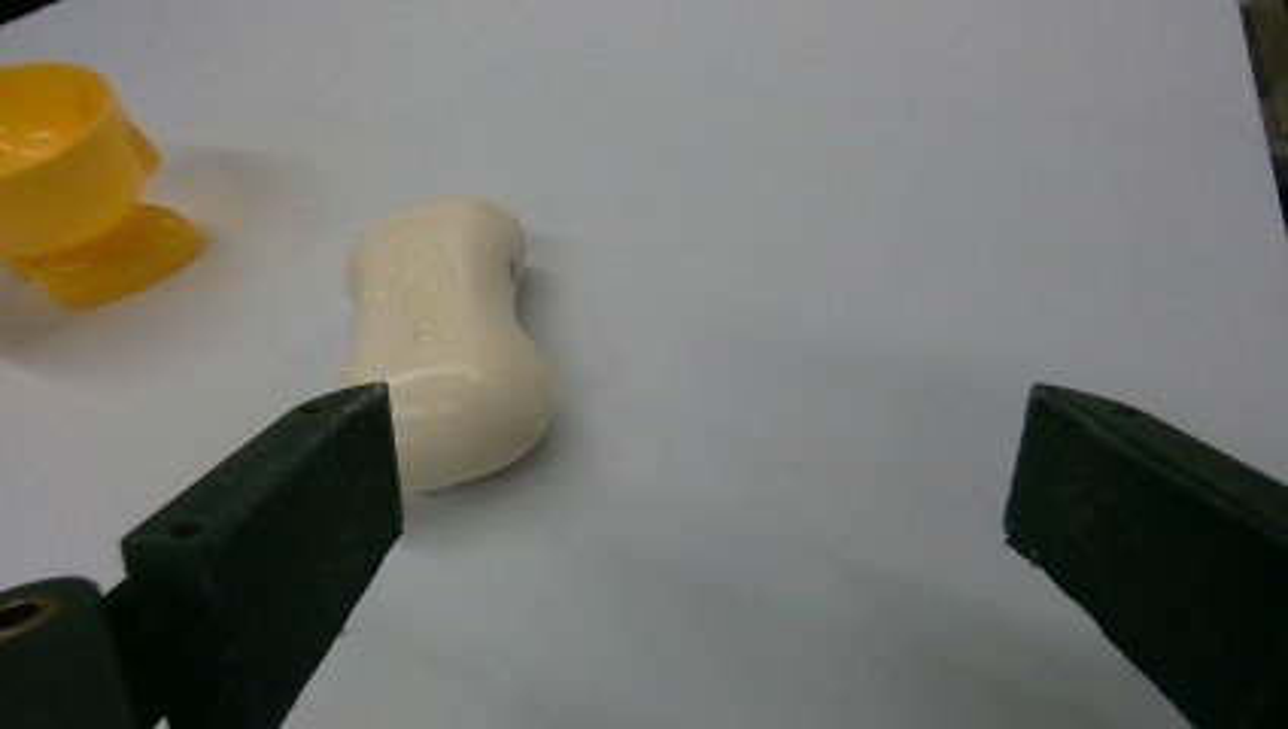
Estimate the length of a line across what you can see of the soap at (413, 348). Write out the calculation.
True size ≈ 3.8 cm
Endpoints: (346, 361), (519, 328)
Size in pixels = √((519 − 346)² + (361 − 328)²) = 176 px
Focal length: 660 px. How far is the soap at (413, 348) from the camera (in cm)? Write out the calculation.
Distance = focal length × true size / size in pixels = 660 × 3.8 / 176 = 14.2 cm
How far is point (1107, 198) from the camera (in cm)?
18.8
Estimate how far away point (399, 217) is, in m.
0.18
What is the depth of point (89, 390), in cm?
19.6
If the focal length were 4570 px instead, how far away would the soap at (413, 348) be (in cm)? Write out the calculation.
Distance = focal length × true size / size in pixels = 4570 × 3.8 / 176 = 98.7 cm
